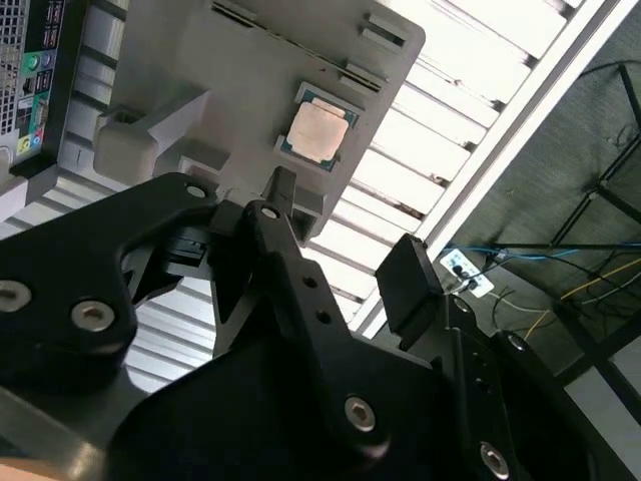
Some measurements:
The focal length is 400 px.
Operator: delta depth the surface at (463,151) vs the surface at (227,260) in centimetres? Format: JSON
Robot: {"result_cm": 24.0}
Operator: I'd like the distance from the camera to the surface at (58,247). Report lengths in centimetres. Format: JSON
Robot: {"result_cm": 7.2}
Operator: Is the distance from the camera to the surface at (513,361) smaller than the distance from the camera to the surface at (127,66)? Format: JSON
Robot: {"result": true}
